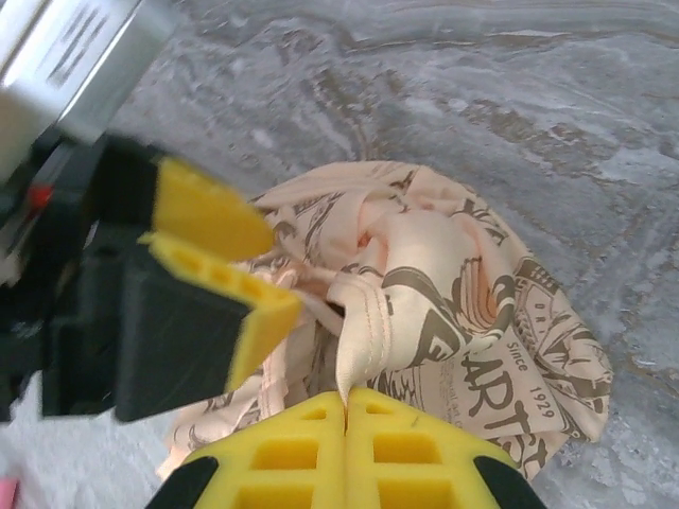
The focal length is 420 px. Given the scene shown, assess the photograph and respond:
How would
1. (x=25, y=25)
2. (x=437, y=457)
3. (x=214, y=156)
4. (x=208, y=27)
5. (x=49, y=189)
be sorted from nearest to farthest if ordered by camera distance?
(x=437, y=457)
(x=25, y=25)
(x=49, y=189)
(x=214, y=156)
(x=208, y=27)

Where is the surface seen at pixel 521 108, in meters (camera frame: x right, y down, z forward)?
(0.151, -0.122, 0.343)

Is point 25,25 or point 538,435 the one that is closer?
point 25,25

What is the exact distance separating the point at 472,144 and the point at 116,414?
31.5 centimetres

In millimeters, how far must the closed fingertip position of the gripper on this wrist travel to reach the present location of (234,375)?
56

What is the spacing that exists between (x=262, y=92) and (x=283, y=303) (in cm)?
34.6

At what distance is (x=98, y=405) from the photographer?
132mm

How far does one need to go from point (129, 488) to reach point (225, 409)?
0.618 feet

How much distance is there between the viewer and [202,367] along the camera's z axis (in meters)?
0.129

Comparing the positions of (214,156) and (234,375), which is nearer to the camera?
(234,375)

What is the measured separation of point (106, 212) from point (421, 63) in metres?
0.321

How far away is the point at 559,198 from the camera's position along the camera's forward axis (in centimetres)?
30.9

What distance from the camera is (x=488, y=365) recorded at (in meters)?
0.257

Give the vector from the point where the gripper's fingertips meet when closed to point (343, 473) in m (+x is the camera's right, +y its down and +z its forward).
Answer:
(-0.001, -0.004, -0.034)

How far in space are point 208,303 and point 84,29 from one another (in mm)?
76

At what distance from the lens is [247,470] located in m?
0.061

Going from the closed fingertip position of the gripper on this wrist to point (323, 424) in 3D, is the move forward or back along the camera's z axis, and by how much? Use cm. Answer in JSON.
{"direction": "back", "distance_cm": 1.9}

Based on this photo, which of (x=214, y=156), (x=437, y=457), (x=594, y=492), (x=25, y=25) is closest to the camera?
(x=437, y=457)

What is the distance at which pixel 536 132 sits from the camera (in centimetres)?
33.3

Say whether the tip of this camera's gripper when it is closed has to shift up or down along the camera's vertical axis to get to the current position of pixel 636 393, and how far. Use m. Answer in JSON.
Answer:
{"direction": "down", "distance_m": 0.051}

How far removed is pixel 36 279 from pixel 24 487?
338 millimetres

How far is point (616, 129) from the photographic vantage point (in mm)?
315

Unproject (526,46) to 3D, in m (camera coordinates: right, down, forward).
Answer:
(0.164, -0.185, 0.363)

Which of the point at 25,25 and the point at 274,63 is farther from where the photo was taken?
the point at 274,63

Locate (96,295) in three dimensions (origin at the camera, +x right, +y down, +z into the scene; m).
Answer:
(-0.066, 0.011, 0.111)

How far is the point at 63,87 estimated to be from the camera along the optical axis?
0.346ft

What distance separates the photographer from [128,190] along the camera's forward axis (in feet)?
0.567
